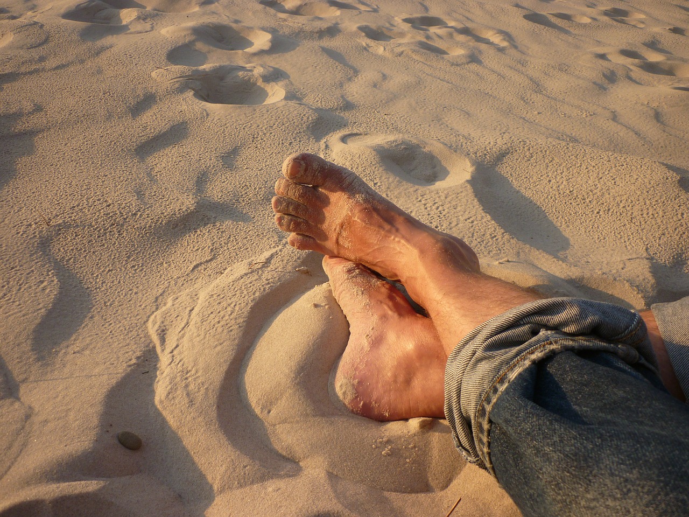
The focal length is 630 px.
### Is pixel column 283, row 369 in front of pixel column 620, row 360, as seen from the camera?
No

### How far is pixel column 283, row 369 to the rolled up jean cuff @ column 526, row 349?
About 270 mm

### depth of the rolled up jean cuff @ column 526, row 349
About 531 mm

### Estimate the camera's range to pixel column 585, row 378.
About 503 mm

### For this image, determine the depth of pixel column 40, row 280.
About 766 mm

